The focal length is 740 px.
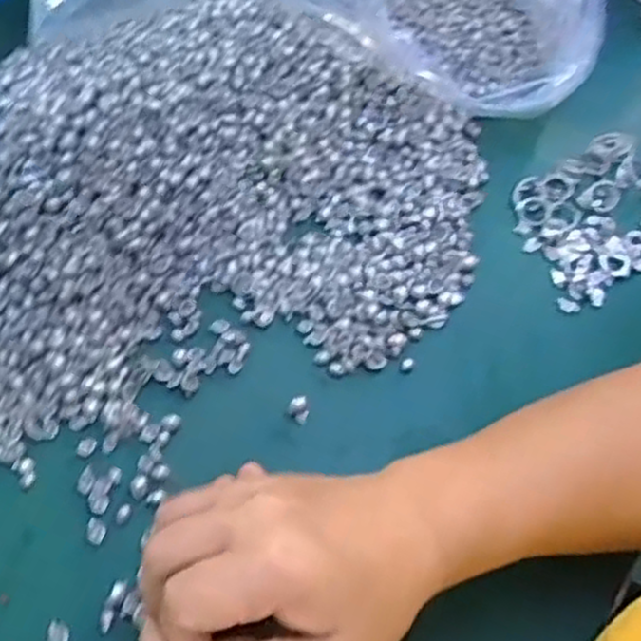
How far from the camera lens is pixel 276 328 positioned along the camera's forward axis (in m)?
0.464

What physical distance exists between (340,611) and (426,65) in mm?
392

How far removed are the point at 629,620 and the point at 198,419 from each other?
0.738 ft

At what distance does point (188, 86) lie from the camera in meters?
0.480

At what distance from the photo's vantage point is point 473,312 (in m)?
0.482

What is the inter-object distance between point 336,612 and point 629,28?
1.694ft

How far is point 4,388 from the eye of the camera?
0.416 m

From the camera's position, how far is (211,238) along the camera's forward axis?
47.9cm

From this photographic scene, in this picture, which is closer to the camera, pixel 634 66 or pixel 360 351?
pixel 360 351

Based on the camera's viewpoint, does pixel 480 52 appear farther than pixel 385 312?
Yes

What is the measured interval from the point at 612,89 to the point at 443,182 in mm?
156

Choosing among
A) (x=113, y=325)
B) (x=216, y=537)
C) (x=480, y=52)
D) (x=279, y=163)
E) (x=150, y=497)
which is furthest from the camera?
(x=480, y=52)

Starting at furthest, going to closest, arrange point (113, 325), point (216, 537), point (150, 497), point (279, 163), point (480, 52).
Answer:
point (480, 52), point (279, 163), point (113, 325), point (150, 497), point (216, 537)

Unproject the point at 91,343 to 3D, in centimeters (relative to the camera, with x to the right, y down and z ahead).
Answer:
(-13.7, 1.4, 43.5)

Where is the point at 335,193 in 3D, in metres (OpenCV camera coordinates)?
(0.010, -0.089, 0.516)

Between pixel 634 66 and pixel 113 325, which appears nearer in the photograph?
pixel 113 325

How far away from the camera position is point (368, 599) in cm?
29.5

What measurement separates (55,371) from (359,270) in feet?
0.655

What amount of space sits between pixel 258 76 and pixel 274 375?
208mm

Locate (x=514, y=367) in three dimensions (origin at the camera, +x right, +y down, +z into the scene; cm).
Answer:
(11.4, 2.7, 46.9)

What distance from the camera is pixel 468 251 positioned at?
1.643 feet

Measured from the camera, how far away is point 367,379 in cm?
45.3

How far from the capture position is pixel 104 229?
1.491ft
